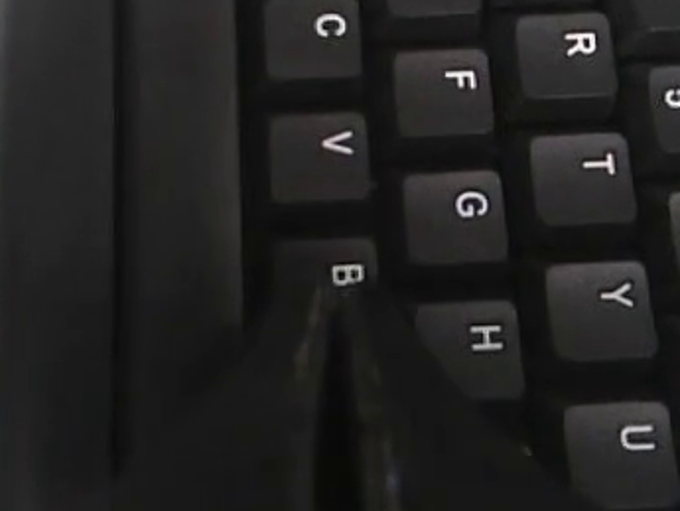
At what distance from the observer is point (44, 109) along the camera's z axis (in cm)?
14.4

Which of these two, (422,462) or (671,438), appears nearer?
(422,462)

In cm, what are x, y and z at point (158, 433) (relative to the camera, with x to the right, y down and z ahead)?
(-2.5, 2.4, 13.6)

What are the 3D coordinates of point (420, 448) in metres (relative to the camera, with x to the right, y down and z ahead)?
(0.006, 0.015, 0.080)

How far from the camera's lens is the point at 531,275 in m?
0.141

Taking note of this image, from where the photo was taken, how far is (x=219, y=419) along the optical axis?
85 mm

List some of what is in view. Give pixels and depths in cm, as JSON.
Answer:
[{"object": "keyboard", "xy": [560, 54], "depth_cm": 14.5}]

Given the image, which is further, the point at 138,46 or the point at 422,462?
the point at 138,46

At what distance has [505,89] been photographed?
0.477 ft

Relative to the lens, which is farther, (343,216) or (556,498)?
(343,216)

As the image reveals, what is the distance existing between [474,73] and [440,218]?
2.3cm

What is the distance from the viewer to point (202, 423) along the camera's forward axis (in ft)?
0.278

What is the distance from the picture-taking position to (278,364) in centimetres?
9.5

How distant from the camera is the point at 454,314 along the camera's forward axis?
138mm

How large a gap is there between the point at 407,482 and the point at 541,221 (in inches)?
2.90

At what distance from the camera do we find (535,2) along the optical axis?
0.148 metres

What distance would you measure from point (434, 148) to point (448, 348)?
2.9 centimetres

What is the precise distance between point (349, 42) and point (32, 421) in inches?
2.76
